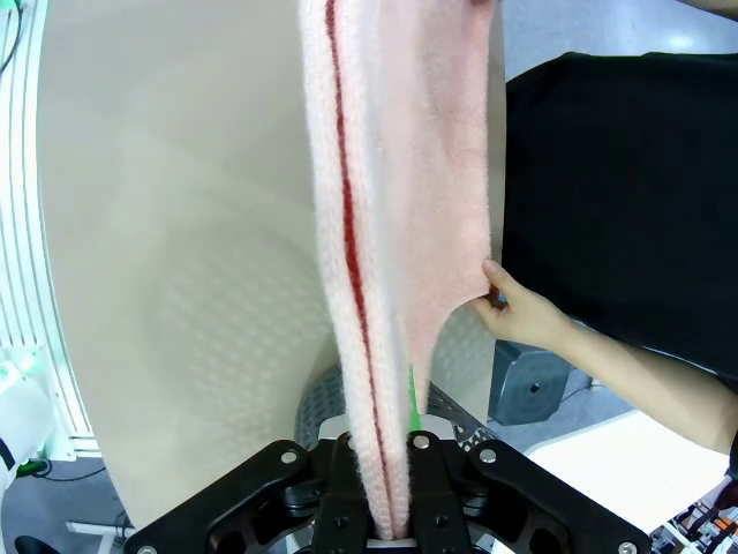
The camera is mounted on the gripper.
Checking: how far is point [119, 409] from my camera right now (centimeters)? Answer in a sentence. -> Point [119, 409] sits 48.3 centimeters from the camera.
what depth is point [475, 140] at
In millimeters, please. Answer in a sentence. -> Measured from the camera, point [475, 140] is 474 millimeters away.
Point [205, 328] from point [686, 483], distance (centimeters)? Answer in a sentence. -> The estimated distance from point [686, 483] to point [205, 328] is 140.9 centimeters.
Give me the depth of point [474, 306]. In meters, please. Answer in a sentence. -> Point [474, 306] has a depth from the camera of 0.510 meters.
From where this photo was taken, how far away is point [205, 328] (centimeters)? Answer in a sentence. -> Point [205, 328] lies at roughly 48.5 centimeters from the camera.
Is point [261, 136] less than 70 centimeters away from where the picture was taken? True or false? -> true
